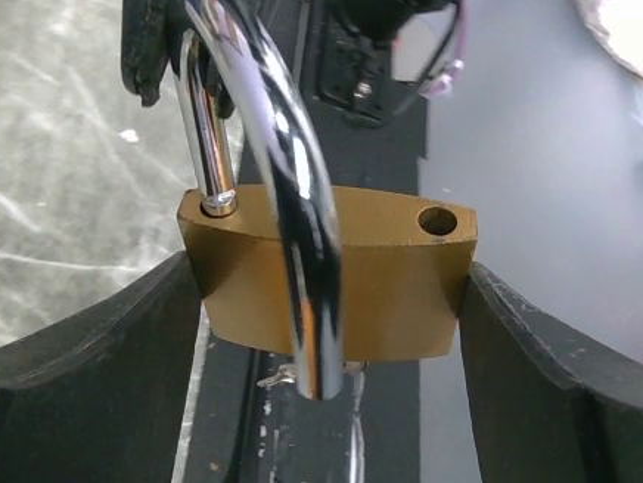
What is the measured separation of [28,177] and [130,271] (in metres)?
0.076

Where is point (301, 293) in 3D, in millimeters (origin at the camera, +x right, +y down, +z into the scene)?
(-3, 7, 84)

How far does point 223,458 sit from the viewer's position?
0.339 metres

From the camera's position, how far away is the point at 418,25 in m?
0.544

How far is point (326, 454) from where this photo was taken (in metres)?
0.366

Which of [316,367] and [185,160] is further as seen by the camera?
[185,160]

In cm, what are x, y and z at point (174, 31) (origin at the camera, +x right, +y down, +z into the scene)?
(-2.3, -3.3, 8.9)

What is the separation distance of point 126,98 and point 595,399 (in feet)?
1.192

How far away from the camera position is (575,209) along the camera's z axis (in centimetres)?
59.2

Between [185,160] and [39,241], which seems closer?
[39,241]

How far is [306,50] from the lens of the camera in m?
0.464

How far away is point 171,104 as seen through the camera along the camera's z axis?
15.30 inches

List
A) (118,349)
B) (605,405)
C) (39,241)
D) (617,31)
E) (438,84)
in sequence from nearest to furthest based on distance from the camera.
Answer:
(605,405) < (118,349) < (39,241) < (438,84) < (617,31)

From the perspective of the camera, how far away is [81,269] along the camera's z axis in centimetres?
32.9

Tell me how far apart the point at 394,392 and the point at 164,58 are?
0.345 m

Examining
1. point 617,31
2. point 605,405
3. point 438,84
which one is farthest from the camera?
point 617,31

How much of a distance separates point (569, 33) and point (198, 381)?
25.37 inches

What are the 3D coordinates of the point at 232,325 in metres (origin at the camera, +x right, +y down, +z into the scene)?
(-0.022, 0.021, 0.149)

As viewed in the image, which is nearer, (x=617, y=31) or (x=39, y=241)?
(x=39, y=241)

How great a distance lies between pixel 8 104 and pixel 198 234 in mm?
264

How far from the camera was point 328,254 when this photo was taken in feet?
0.262

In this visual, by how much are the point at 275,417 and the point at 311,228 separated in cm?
30.3

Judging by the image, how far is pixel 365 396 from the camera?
39.2 cm
